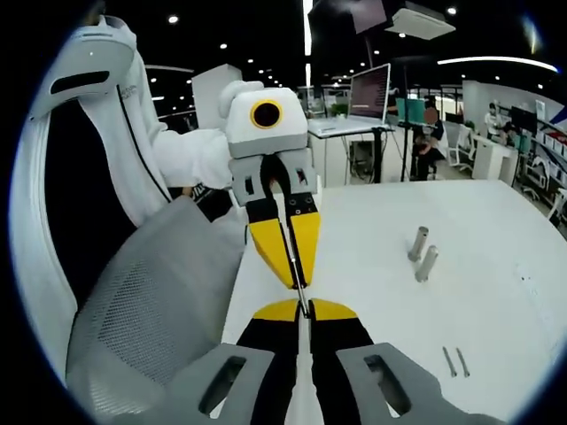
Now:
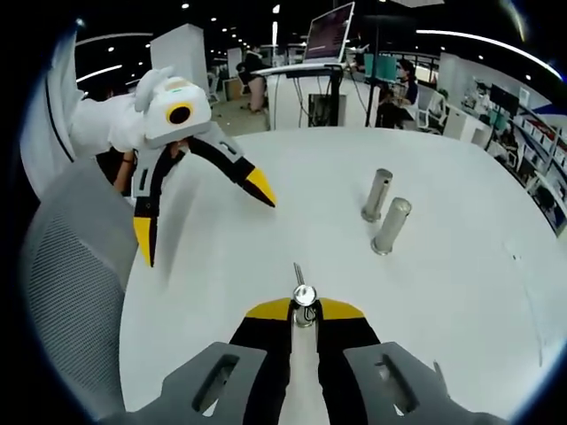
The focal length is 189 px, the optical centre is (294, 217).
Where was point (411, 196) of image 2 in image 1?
[441, 240]
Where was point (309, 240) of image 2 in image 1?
[375, 275]
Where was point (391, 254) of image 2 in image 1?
[427, 284]
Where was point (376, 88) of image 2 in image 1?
[410, 131]
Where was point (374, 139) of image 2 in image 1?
[413, 194]
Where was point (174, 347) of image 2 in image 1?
hidden
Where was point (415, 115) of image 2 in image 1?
[446, 154]
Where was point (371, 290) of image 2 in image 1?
[415, 305]
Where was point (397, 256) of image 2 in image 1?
[431, 283]
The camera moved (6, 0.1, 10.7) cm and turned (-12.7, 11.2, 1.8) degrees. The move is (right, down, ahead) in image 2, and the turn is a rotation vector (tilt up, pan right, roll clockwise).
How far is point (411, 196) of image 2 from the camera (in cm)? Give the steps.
In image 1: (441, 240)
Lens distortion: too large to triangulate
Depth: about 25.4 cm
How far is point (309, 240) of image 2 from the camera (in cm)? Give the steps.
In image 1: (375, 275)
Lens distortion: too large to triangulate
Depth: about 20.4 cm
